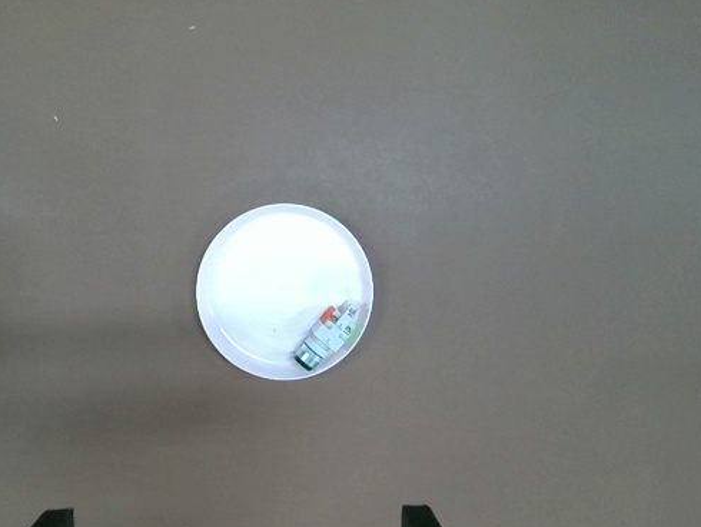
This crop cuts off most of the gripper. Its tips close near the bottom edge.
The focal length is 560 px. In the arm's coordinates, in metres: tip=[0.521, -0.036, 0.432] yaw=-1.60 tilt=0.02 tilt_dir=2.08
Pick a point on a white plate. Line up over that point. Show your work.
White plate: at (272, 277)
Going straight down, the gripper lands at: (268, 320)
Offset right in the picture: about 0.005 m
Offset up in the picture: about 0.046 m
Picture right, in the arm's axes = (cos(yaw), sin(yaw)) = (cos(-1.60), sin(-1.60)) = (-0.029, -1.000)
Picture up, in the arm's axes = (-sin(yaw), cos(yaw)) = (1.000, -0.029)
Move = offset right * picture right + offset up * picture up = 0.005 * (-0.029, -1.000) + 0.046 * (1.000, -0.029) = (0.046, -0.006) m
Goal = tip + move = (0.521, -0.036) + (0.046, -0.006) = (0.567, -0.042) m
Distance to move = sqrt(0.046^2 + (-0.006)^2) = 0.046 m
Lined up already (within 0.02 m)? 0.046 >= 0.02, so no
